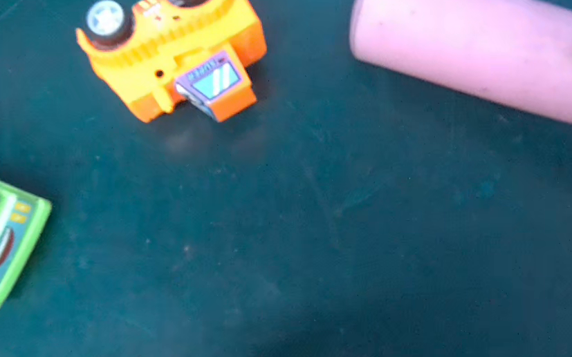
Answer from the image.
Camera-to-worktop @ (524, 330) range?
11.3 centimetres.
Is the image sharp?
No, the image looks soft and somewhat blurry.
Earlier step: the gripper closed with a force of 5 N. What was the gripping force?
The gripping force was 5 N.
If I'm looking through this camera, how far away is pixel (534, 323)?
11.4 centimetres.
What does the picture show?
A dark teal surface with a yellow-orange toy vehicle, a pink rounded object and part of a green item at the left edge.
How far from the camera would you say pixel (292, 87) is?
13.9 centimetres.
